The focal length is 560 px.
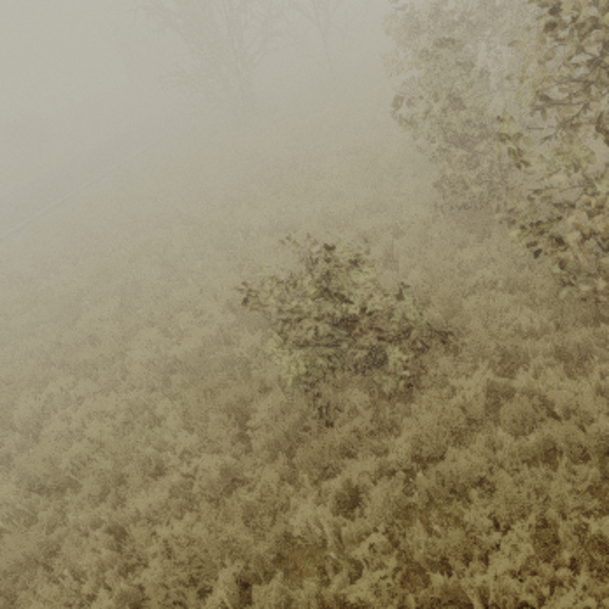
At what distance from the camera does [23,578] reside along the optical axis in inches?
271

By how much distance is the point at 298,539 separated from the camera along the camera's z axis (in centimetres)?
581

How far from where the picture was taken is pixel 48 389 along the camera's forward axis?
9.89 metres

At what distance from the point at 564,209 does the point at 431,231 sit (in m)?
3.49

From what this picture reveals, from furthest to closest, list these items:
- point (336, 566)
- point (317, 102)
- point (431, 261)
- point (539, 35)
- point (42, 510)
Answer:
point (317, 102)
point (431, 261)
point (42, 510)
point (336, 566)
point (539, 35)

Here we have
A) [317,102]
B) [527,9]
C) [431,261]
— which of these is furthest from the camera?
[317,102]

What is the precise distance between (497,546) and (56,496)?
6.08 meters

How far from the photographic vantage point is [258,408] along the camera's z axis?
7206mm

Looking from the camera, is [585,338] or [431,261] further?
[431,261]

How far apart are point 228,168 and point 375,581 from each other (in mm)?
16161

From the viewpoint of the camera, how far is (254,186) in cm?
1581

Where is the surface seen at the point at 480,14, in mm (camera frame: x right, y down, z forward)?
(3779, -6199, 11464)

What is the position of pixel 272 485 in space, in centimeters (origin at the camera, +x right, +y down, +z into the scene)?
(-33, 201, 639)

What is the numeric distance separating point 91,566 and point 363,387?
368 cm

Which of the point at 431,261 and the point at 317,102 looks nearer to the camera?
the point at 431,261

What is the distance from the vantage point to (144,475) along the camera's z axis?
788 centimetres

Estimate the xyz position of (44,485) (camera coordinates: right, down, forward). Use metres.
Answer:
(-3.73, 2.61, 8.56)

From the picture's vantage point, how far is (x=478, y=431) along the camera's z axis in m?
6.42

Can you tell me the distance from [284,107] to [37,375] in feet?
56.2

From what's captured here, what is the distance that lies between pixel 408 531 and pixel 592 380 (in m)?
2.62

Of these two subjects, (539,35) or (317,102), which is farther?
(317,102)

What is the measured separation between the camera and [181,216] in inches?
667

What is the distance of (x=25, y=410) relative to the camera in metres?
9.59
